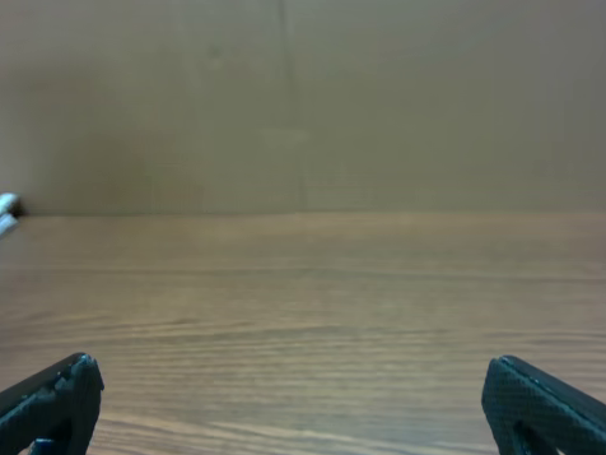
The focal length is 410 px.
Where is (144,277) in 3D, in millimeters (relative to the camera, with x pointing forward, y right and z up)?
(533, -207, -65)

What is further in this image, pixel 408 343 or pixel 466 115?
pixel 466 115

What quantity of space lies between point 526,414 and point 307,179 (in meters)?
0.56

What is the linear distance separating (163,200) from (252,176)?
167 mm

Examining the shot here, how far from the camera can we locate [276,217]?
2.133 ft

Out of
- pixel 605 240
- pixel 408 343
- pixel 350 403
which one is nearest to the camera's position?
pixel 350 403

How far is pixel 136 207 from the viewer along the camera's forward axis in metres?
0.70

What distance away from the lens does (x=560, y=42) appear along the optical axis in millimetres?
492

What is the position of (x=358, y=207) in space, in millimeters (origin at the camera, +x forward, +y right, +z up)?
(641, 85, 31)

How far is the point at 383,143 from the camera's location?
0.58 meters

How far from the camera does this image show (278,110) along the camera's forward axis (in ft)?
1.91

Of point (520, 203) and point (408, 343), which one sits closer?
point (408, 343)

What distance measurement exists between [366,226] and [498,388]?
20.07 inches

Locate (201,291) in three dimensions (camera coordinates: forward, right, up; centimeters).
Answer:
(49.5, -12.2, -7.7)

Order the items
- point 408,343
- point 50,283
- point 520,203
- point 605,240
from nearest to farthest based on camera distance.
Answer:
point 408,343 < point 605,240 < point 50,283 < point 520,203

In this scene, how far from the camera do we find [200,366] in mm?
388

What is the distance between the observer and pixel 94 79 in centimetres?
59.4

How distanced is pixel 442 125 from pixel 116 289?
478mm

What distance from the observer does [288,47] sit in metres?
0.54

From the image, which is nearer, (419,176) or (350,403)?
(350,403)

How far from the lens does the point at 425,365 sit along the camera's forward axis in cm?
36.6

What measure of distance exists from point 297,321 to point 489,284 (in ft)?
0.70

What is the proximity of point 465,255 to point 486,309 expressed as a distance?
0.10 metres
